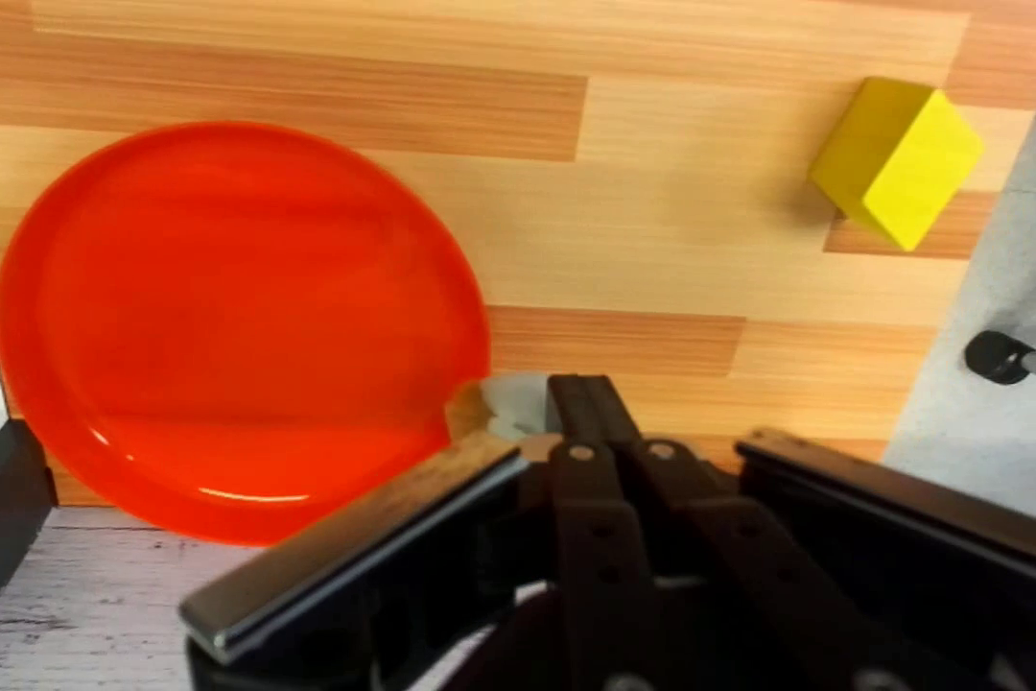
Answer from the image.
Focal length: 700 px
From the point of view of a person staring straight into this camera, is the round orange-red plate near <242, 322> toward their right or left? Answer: right
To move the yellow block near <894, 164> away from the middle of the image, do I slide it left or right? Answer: right
